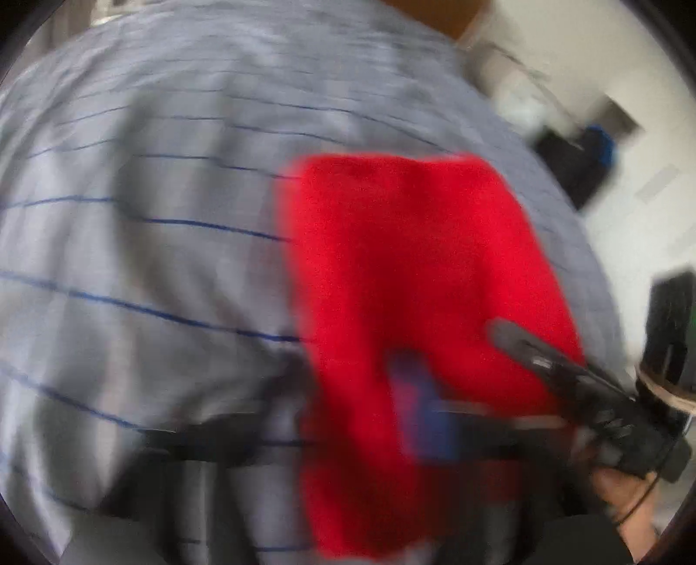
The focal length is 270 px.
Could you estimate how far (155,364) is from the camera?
0.081 meters

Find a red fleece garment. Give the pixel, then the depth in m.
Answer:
[404, 278], 0.130 m

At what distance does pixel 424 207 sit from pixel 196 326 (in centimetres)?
14.7

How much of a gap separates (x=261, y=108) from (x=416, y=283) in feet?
0.584

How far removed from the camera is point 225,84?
17.4 cm

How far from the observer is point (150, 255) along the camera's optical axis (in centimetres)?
9.8

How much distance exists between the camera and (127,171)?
10.6 cm

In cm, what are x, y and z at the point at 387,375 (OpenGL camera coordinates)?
(1.7, -3.5, -10.2)

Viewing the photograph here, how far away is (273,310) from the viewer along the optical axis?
11.1 centimetres

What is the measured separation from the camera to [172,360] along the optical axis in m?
0.085

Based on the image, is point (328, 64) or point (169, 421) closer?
point (169, 421)

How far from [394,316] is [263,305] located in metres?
0.058

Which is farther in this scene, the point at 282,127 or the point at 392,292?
the point at 282,127

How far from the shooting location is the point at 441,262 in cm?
14.5

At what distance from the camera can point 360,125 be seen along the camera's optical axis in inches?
7.91

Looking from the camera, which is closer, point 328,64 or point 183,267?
point 183,267

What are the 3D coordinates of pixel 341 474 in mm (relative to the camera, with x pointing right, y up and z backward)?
(-1, -70, -83)

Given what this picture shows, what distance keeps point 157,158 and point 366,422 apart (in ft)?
0.587
